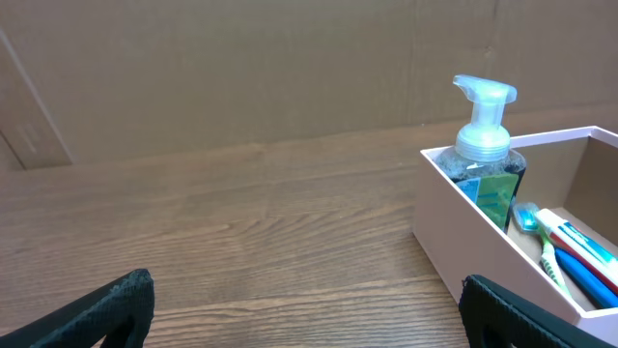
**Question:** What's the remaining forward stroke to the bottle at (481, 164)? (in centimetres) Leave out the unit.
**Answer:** 16.9

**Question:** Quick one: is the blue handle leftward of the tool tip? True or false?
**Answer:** False.

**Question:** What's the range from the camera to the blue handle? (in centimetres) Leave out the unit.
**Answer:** 25.7

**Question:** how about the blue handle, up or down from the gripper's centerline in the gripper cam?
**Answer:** down

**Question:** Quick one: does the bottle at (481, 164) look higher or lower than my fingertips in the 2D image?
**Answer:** Higher.

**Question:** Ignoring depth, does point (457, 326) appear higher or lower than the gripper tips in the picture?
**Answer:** Lower.

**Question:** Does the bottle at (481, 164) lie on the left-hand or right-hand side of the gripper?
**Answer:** right

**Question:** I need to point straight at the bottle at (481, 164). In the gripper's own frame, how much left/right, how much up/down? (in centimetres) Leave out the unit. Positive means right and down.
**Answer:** (14.4, 3.6)

